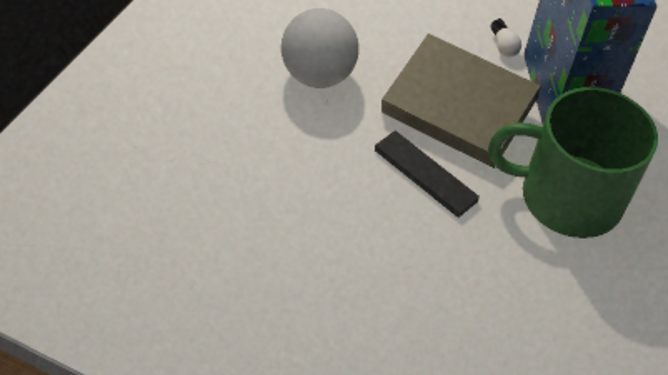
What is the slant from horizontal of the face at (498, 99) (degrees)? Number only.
11

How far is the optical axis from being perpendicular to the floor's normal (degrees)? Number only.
52

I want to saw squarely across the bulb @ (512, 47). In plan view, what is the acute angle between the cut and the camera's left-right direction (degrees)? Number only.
22

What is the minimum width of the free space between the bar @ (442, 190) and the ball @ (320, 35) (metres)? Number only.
0.063

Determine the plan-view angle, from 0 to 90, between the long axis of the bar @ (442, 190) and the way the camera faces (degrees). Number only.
48

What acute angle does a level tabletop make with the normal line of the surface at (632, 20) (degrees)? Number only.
0

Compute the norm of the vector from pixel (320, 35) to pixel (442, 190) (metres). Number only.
0.162

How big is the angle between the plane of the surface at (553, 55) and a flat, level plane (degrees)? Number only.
90

